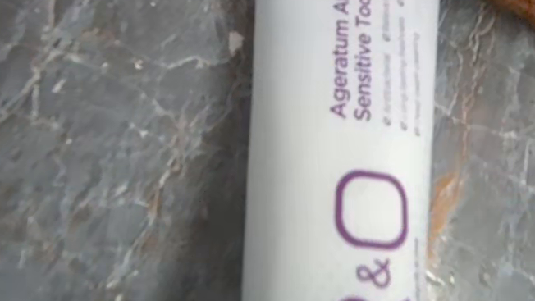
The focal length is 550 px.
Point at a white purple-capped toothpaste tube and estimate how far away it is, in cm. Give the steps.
Location: (340, 120)
Edges: (248, 168), (430, 175)
Apparent size = sqrt((430 - 248)**2 + (175 - 168)**2) = 182 px
Real size ~ 3.2 cm
Distance = focal length * real size / apparent size = 550 * 3.2 / 182 = 9.7 cm
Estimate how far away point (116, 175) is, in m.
0.101
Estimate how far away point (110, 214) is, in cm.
9.9
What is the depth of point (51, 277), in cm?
9.3
